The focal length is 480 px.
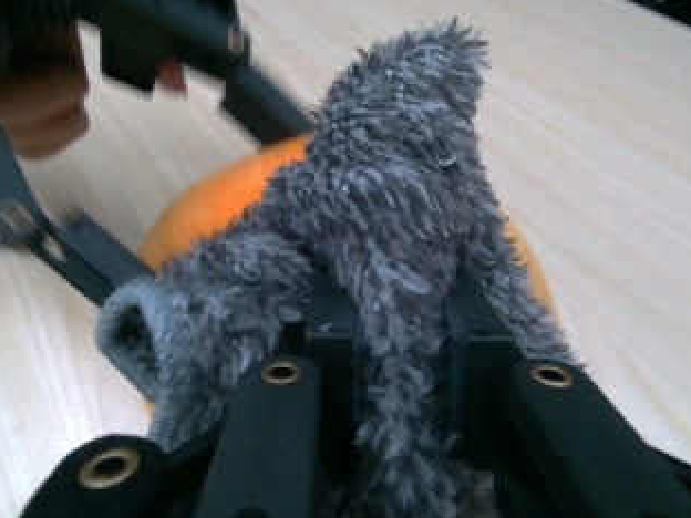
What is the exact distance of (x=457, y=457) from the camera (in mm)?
77

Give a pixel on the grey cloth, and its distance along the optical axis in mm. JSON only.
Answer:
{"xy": [393, 273], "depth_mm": 82}

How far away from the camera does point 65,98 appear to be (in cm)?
16.1

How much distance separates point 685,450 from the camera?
0.19 meters

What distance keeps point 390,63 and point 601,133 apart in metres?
0.29

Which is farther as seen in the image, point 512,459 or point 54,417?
point 54,417

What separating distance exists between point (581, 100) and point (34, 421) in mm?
376

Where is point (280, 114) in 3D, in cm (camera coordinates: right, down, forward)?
(-2.0, -4.5, 15.0)

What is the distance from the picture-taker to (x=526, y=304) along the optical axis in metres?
0.10

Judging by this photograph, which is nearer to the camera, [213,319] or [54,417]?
[213,319]

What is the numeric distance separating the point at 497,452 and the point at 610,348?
0.18 metres

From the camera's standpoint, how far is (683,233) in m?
0.27

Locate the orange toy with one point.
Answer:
(227, 195)

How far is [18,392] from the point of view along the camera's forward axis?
18.8 centimetres

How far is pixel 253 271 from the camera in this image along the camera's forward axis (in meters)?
0.09

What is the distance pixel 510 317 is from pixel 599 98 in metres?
0.32

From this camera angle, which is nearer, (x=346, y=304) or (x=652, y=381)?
(x=346, y=304)

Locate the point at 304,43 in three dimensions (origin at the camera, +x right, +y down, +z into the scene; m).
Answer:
(-0.032, -0.167, 0.372)

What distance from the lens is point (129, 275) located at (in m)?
0.10
